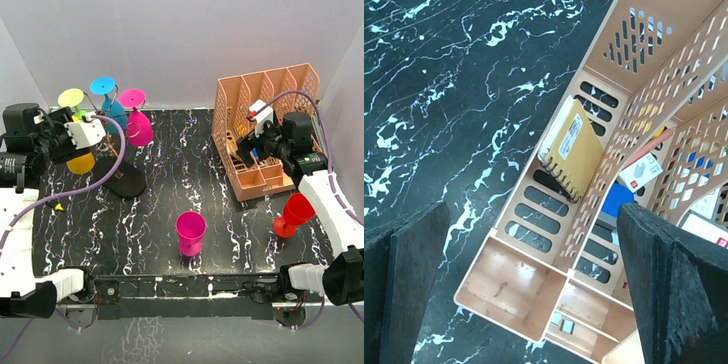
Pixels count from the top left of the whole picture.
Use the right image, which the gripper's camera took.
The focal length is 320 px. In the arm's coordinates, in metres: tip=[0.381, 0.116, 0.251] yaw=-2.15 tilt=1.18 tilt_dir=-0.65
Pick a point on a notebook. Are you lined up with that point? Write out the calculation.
Notebook: pixel (571, 148)
Going straight down, the gripper lands at: (501, 243)
Offset right in the picture ≈ 0.067 m
Offset up in the picture ≈ 0.096 m
Picture right, in the arm's axes = (cos(yaw), sin(yaw)) = (cos(-2.15), sin(-2.15)) = (-0.547, -0.837)
Picture up, in the arm's axes = (-sin(yaw), cos(yaw)) = (0.837, -0.547)
Move = offset right × picture right + offset up × picture up = 0.067 × (-0.547, -0.837) + 0.096 × (0.837, -0.547) = (0.044, -0.109) m
Goal = tip + move = (0.381, 0.116) + (0.044, -0.109) = (0.425, 0.007) m
Length of the move = √(0.044² + (-0.109)²) = 0.118 m
Lined up (within 0.02 m)? 0.118 ≥ 0.02, so no
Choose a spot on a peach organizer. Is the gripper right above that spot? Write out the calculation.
Peach organizer: pixel (531, 283)
Going straight down, the gripper lands at: (501, 243)
Offset right in the picture ≈ 0.036 m
Offset up in the picture ≈ -0.044 m
Picture right, in the arm's axes = (cos(yaw), sin(yaw)) = (cos(-2.15), sin(-2.15)) = (-0.547, -0.837)
Picture up, in the arm's axes = (-sin(yaw), cos(yaw)) = (0.837, -0.547)
Move = offset right × picture right + offset up × picture up = 0.036 × (-0.547, -0.837) + (-0.044) × (0.837, -0.547) = (-0.057, -0.006) m
Goal = tip + move = (0.381, 0.116) + (-0.057, -0.006) = (0.324, 0.110) m
Length of the move = √((-0.057)² + (-0.006)²) = 0.057 m
Lined up (within 0.02 m)? 0.057 ≥ 0.02, so no
